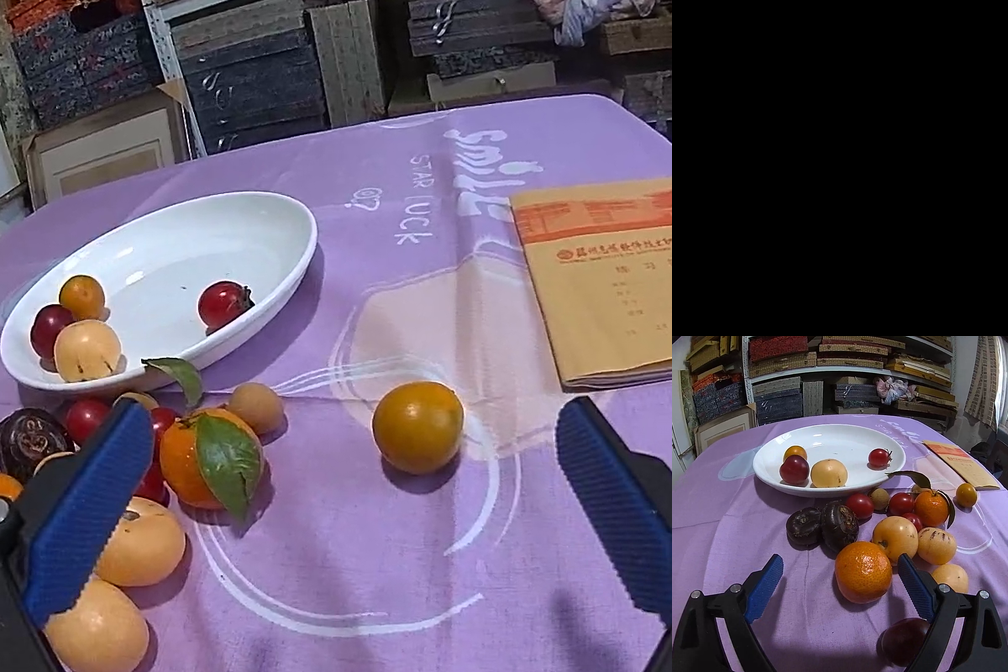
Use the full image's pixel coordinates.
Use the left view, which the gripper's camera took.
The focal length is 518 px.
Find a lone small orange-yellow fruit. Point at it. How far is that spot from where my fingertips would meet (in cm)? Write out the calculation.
Where the fingertips would meet: pixel (356, 405), depth ≈ 12.9 cm
Lone small orange-yellow fruit: pixel (419, 424), depth ≈ 19.2 cm
Forward = object depth - fingertip depth = 19.2 - 12.9 = 6.3 cm
Right of the fingertips ≈ 2.5 cm
Down from the fingertips ≈ 2.6 cm
Distance = √(forward² + right² + down²) = √(6.3² + 2.5² + 2.6²) = 7.3 cm
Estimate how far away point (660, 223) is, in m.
0.315
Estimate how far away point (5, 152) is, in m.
1.430
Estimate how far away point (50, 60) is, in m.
1.440
